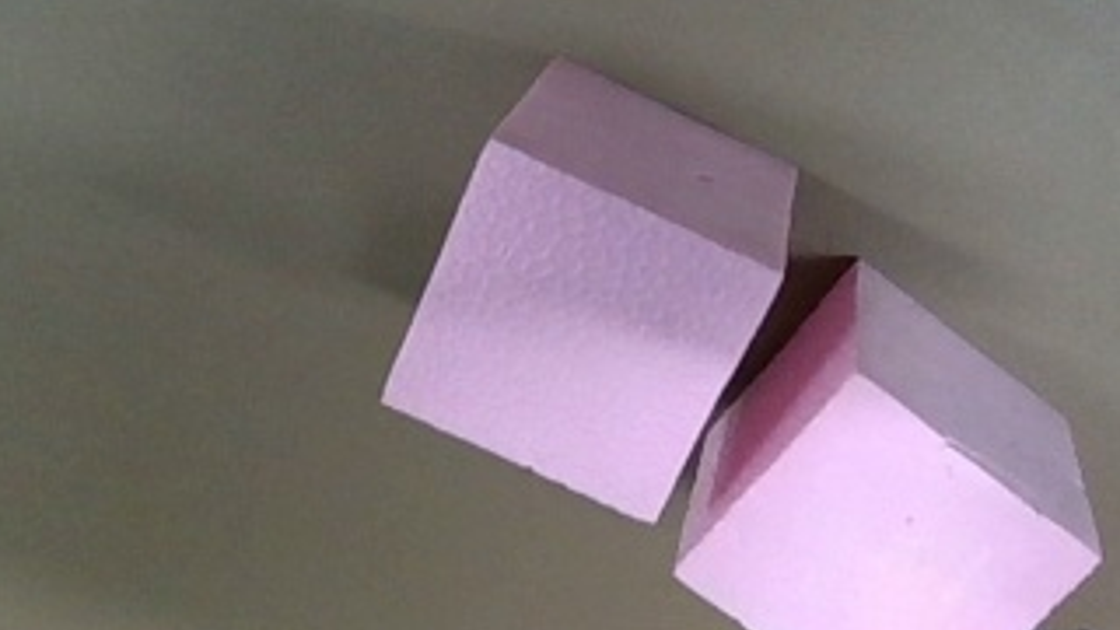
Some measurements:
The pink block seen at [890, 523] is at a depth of 10.2 inches.
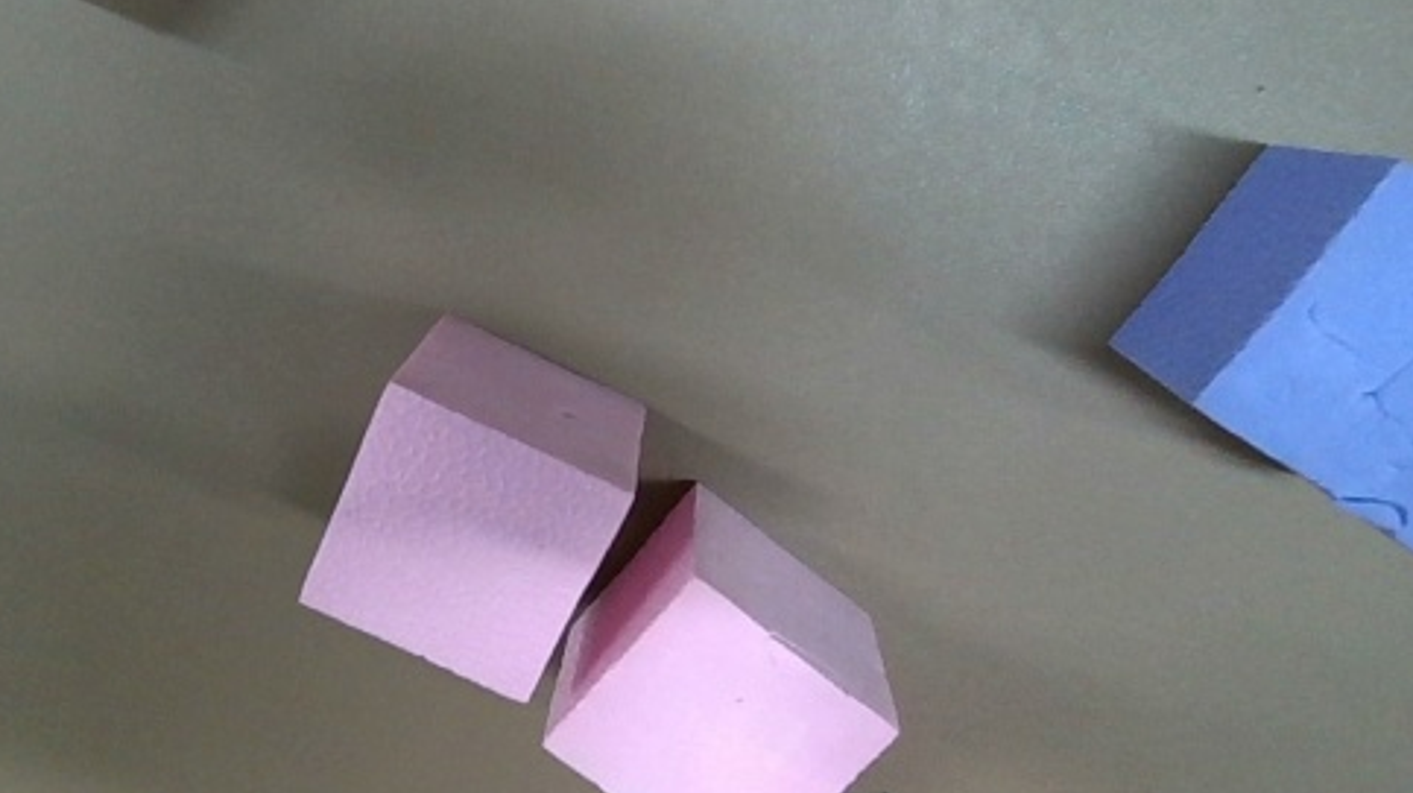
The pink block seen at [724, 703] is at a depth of 10.2 inches.
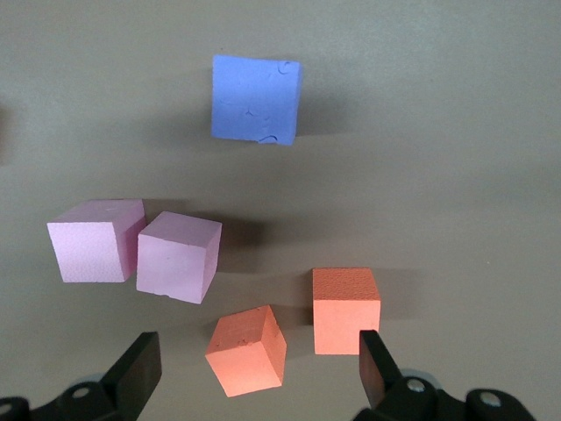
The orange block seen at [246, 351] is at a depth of 12.9 inches.
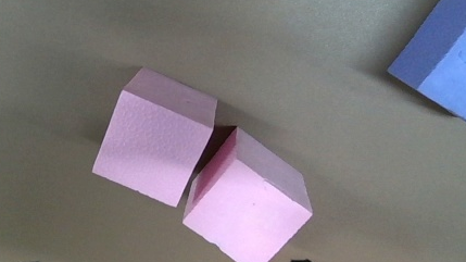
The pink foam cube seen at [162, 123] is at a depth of 9.9 inches.
